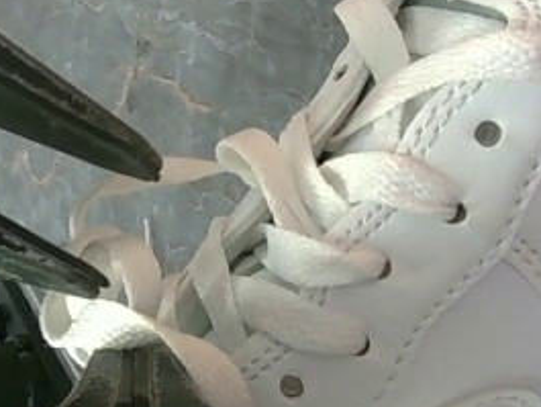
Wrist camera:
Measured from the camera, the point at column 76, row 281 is 6 in away.
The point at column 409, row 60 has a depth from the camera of 6 in.
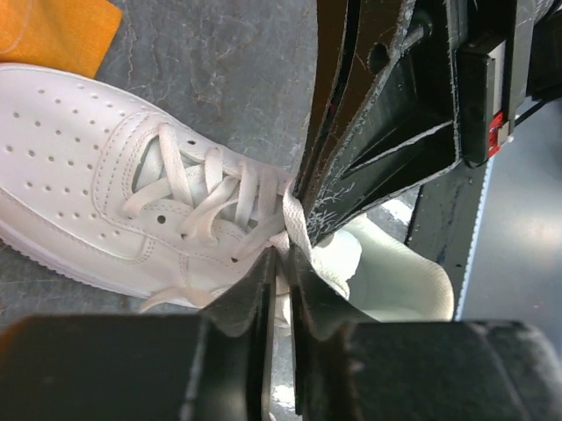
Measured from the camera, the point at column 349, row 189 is 6 in away.
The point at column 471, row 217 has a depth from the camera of 17 in.
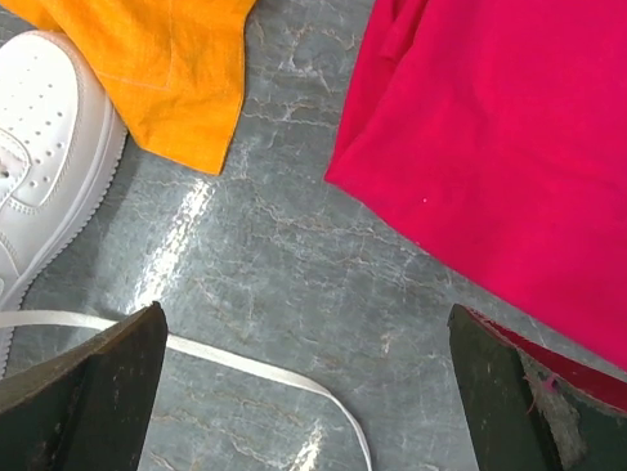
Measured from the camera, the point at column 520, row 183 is 11 in away.
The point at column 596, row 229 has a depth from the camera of 11 in.
